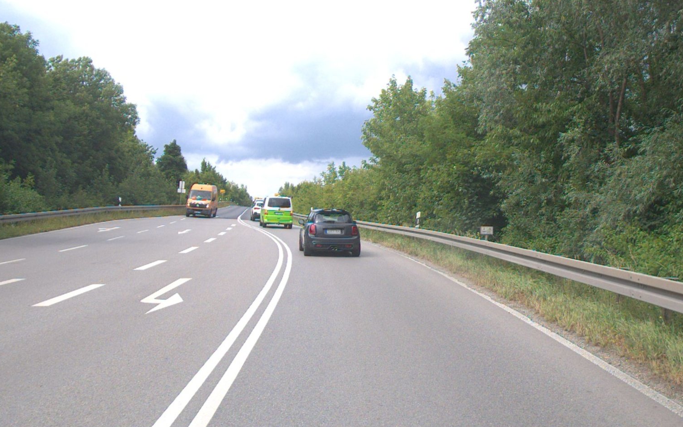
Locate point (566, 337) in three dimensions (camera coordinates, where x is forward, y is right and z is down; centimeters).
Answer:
(844, 263, 138)

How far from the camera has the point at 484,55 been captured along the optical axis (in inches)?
877

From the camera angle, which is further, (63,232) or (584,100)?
(63,232)

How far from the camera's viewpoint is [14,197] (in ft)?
114

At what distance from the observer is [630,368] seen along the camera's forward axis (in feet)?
22.4

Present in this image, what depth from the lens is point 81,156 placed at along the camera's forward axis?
56641 millimetres

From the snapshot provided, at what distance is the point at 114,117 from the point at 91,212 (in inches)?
834

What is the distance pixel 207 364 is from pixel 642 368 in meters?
4.10

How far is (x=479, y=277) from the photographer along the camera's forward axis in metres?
14.5

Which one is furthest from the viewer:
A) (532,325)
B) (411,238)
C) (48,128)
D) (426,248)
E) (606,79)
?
(48,128)

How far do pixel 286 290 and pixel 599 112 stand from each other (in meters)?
12.5

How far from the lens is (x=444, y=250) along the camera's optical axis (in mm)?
21505

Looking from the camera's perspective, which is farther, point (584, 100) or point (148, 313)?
point (584, 100)

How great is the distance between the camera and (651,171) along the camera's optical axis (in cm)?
1414

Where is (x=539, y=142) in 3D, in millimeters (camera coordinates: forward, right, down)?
(21475, 5903, -2022)

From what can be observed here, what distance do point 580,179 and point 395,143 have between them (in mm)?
17175

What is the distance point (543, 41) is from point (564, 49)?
1331mm

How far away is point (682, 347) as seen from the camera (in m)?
6.76

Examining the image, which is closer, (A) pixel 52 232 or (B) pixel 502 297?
(B) pixel 502 297

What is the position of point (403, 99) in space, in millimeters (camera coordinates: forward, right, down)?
(36697, 3142, -5506)

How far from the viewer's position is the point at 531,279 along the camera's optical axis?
12.5 metres

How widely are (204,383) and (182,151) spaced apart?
73347 millimetres

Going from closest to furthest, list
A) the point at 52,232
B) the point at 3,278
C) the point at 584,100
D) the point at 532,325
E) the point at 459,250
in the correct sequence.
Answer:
the point at 532,325
the point at 3,278
the point at 459,250
the point at 584,100
the point at 52,232
